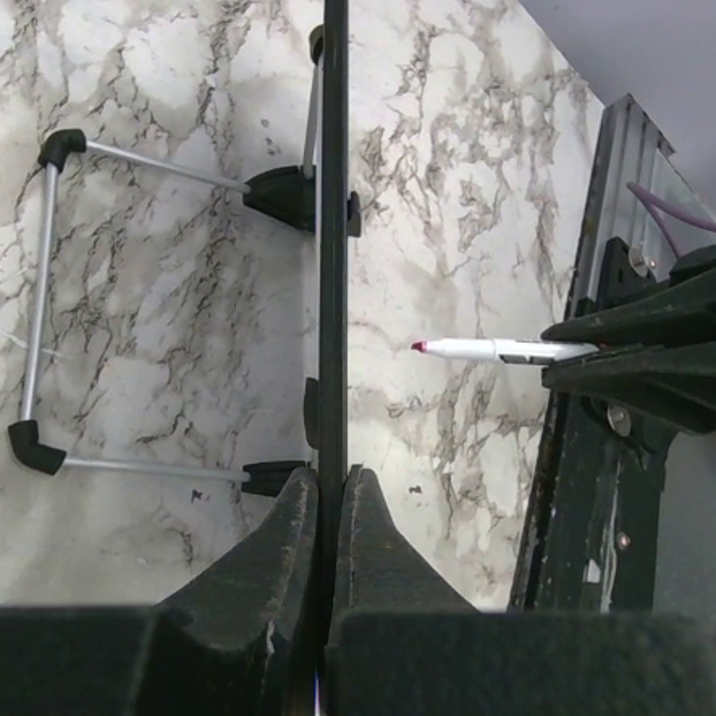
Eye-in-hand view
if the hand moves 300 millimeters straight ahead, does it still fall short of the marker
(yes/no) No
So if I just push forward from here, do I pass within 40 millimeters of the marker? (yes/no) No
